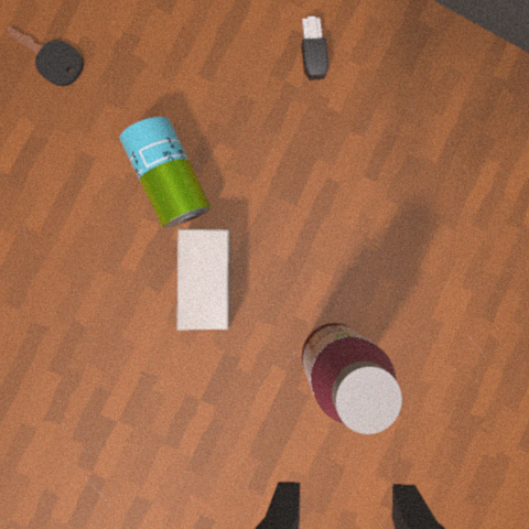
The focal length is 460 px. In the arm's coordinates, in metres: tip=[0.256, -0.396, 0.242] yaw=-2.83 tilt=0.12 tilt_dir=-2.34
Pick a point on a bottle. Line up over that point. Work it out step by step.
Bottle: at (352, 378)
Going straight down, the gripper lands at: (303, 376)
Gap right in the image ≈ 0.013 m
Gap up in the image ≈ 0.024 m
Image right, in the arm's axes = (cos(yaw), sin(yaw)) = (cos(-2.83), sin(-2.83)) = (-0.952, -0.307)
Image up, in the arm's axes = (-sin(yaw), cos(yaw)) = (0.307, -0.952)
Move = gap right × image right + gap up × image up = 0.013 × (-0.952, -0.307) + 0.024 × (0.307, -0.952) = (-0.005, -0.027) m
Goal = tip + move = (0.256, -0.396) + (-0.005, -0.027) = (0.251, -0.423) m
Length of the move = √((-0.005)² + (-0.027)²) = 0.027 m
Lined up before the move (within 0.02 m)? 0.027 ≥ 0.02, so no
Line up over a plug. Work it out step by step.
Plug: at (314, 50)
Going straight down, the gripper lands at: (303, 376)
Gap right in the image ≈ 0.003 m
Gap up in the image ≈ 0.220 m
Image right, in the arm's axes = (cos(yaw), sin(yaw)) = (cos(-2.83), sin(-2.83)) = (-0.952, -0.307)
Image up, in the arm's axes = (-sin(yaw), cos(yaw)) = (0.307, -0.952)
Move = gap right × image right + gap up × image up = 0.003 × (-0.952, -0.307) + 0.220 × (0.307, -0.952) = (0.065, -0.210) m
Goal = tip + move = (0.256, -0.396) + (0.065, -0.210) = (0.321, -0.606) m
Length of the move = √(0.065² + (-0.210)²) = 0.220 m
Lined up before the move (within 0.02 m)? 0.220 ≥ 0.02, so no
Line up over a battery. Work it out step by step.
Battery: at (164, 171)
Going straight down, the gripper lands at: (303, 376)
Gap right in the image ≈ -0.088 m
Gap up in the image ≈ 0.131 m
Image right, in the arm's axes = (cos(yaw), sin(yaw)) = (cos(-2.83), sin(-2.83)) = (-0.952, -0.307)
Image up, in the arm's axes = (-sin(yaw), cos(yaw)) = (0.307, -0.952)
Move = gap right × image right + gap up × image up = -0.088 × (-0.952, -0.307) + 0.131 × (0.307, -0.952) = (0.124, -0.098) m
Goal = tip + move = (0.256, -0.396) + (0.124, -0.098) = (0.380, -0.494) m
Length of the move = √(0.124² + (-0.098)²) = 0.158 m
Lined up before the move (within 0.02 m)? 0.158 ≥ 0.02, so no
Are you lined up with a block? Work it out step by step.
Block: at (204, 279)
Going straight down, the gripper lands at: (303, 376)
Gap right in the image ≈ -0.064 m
Gap up in the image ≈ 0.067 m
Image right, in the arm's axes = (cos(yaw), sin(yaw)) = (cos(-2.83), sin(-2.83)) = (-0.952, -0.307)
Image up, in the arm's axes = (-sin(yaw), cos(yaw)) = (0.307, -0.952)
Move = gap right × image right + gap up × image up = -0.064 × (-0.952, -0.307) + 0.067 × (0.307, -0.952) = (0.081, -0.044) m
Goal = tip + move = (0.256, -0.396) + (0.081, -0.044) = (0.337, -0.440) m
Length of the move = √(0.081² + (-0.044)²) = 0.092 m
Lined up (within 0.02 m)? 0.092 ≥ 0.02, so no
